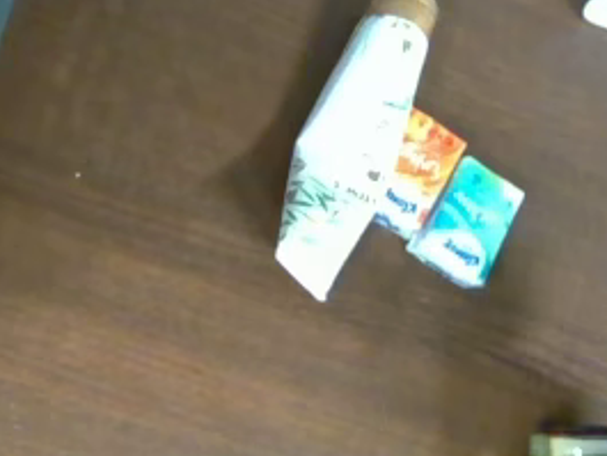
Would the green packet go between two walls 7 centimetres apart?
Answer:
Yes.
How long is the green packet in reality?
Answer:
7.7 centimetres.
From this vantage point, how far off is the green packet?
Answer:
48.8 centimetres.
